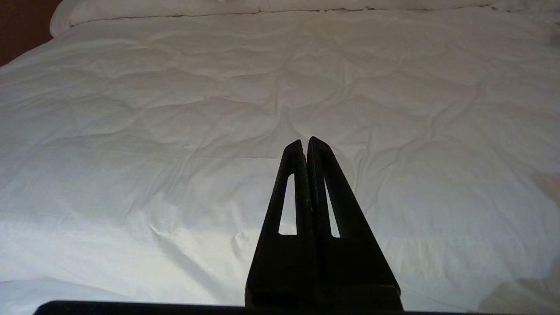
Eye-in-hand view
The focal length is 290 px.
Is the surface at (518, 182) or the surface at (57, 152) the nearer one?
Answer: the surface at (518, 182)
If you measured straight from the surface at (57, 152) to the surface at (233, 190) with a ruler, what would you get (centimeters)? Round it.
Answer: 35 cm
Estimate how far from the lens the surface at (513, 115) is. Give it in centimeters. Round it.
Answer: 56 cm
